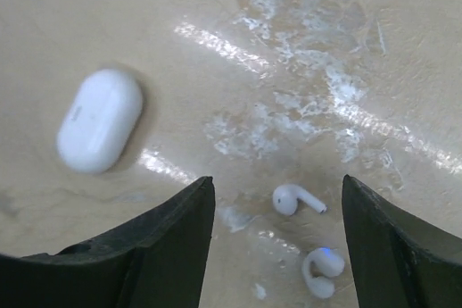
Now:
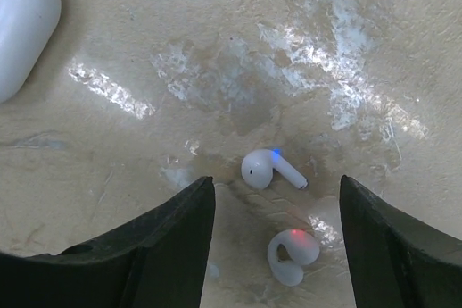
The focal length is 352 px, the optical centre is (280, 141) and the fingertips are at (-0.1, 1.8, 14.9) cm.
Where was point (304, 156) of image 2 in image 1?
[321, 186]
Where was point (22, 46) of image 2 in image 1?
[120, 130]
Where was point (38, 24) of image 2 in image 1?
[128, 114]
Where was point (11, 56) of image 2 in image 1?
[113, 137]
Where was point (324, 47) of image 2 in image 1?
[324, 101]
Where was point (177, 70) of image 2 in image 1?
[220, 133]
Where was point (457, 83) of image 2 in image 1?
[437, 112]
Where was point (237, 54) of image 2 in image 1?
[261, 115]
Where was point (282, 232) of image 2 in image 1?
[312, 251]
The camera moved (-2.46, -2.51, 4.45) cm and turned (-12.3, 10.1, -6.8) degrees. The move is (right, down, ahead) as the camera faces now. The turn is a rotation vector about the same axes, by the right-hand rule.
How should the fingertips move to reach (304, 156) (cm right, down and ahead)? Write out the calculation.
Match in image 1: (321, 186)
Lens distortion: small
Without the rotation = (321, 186) rotated by (12.3, -10.1, 6.8) degrees = (258, 111)
Shift in x = 258 - 304 = -46 px
Pixels from centre = 258 - 280 = -22 px
Depth = (focal length · move right - pixels from centre · move ahead) / shift = (352 · (-2.46) - (-22) · 4.45) / (-46) = (-865.92 - (-97.9)) / (-46) = -768.02 / (-46) = 16.7 cm
Right of the camera = (x - centre x) · depth / focal length = (304 - 280) · 16.7 / 352 = 1.1 cm
Down from the camera = (y - centre y) · depth / focal length = (156 - 141) · 16.7 / 352 = 0.7 cm
Offset = (right, down, depth) - fingertips = (1.1, 0.7, 16.7) - (-0.1, 1.8, 14.9) = (1.2, -1.1, 1.8) cm
Between the fingers? no
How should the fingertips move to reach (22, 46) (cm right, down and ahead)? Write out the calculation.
Match in image 1: (120, 130)
Lens distortion: small
Without the rotation = (120, 130) rotated by (12.3, -10.1, 6.8) degrees = (37, 21)
Shift in y = 21 - 46 = -25 px
Pixels from centre = 21 - 141 = -120 px
Depth = (focal length · move down - pixels from centre · move ahead) / shift = (352 · (-2.51) - (-120) · 4.45) / (-25) = (-883.52 - (-534)) / (-25) = -349.52 / (-25) = 14.0 cm
Right of the camera = (x - centre x) · depth / focal length = (22 - 280) · 14.0 / 352 = -10.3 cm
Down from the camera = (y - centre y) · depth / focal length = (46 - 141) · 14.0 / 352 = -3.8 cm
Offset = (right, down, depth) - fingertips = (-10.3, -3.8, 14.0) - (-0.1, 1.8, 14.9) = (-10.2, -5.6, -0.9) cm
Between the fingers? no
